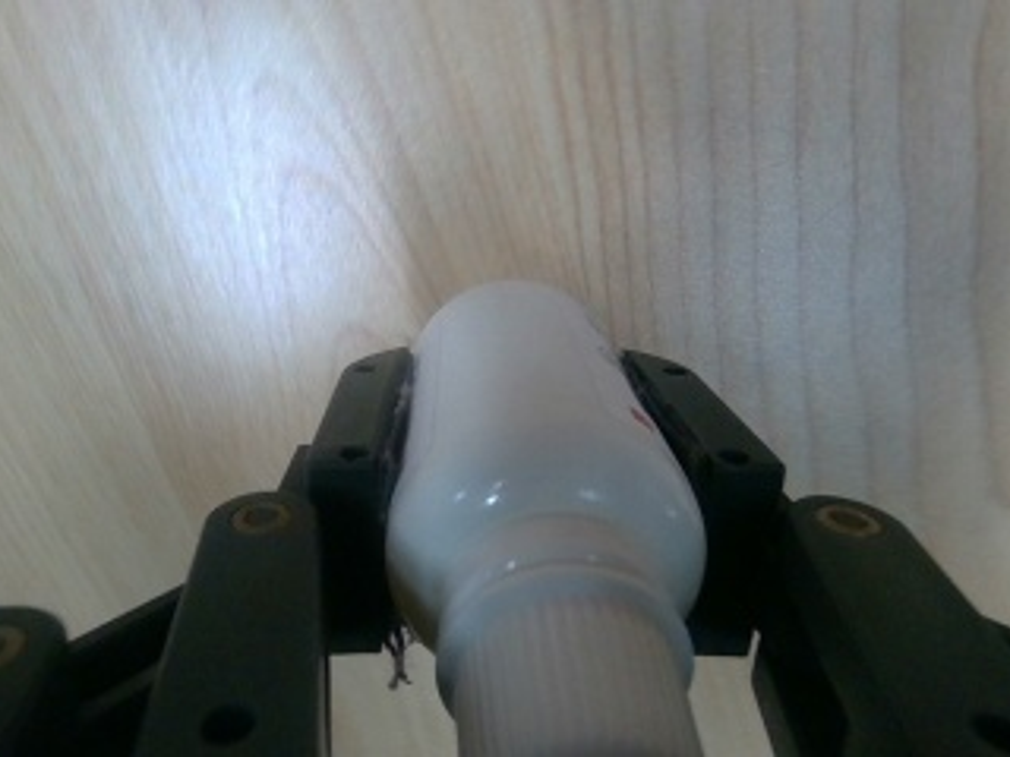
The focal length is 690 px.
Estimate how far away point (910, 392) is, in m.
0.13
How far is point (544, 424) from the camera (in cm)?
7.2
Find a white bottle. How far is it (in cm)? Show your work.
Location: (541, 474)
Endpoints: (389, 518), (699, 518)
Apparent span = 699 - 389 = 310 px
Real span: about 3.2 cm
Depth = focal length * real span / apparent span = 690 * 3.2 / 310 = 7.1 cm
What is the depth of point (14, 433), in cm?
13.9
